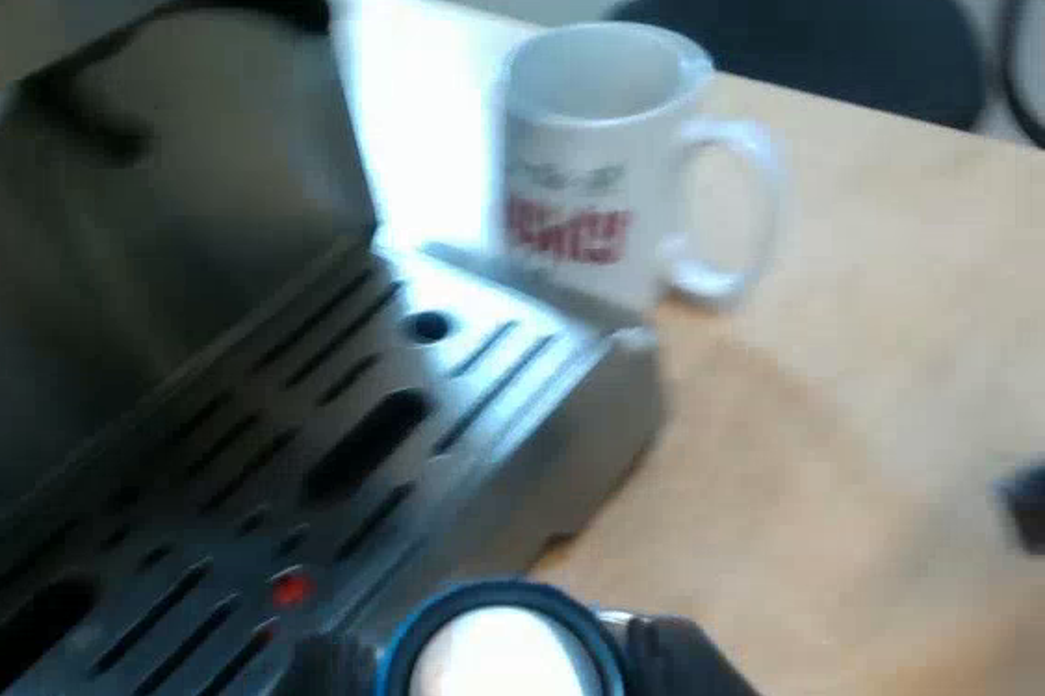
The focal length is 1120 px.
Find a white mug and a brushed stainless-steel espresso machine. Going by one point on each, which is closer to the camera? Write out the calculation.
White mug: at (606, 128), depth ≈ 41.0 cm
Brushed stainless-steel espresso machine: at (180, 431), depth ≈ 36.6 cm
Comparison: 36.6 < 41.0
Closer to the camera: brushed stainless-steel espresso machine
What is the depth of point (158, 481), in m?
0.350
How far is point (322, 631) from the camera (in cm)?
30.5
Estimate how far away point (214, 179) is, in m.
0.362
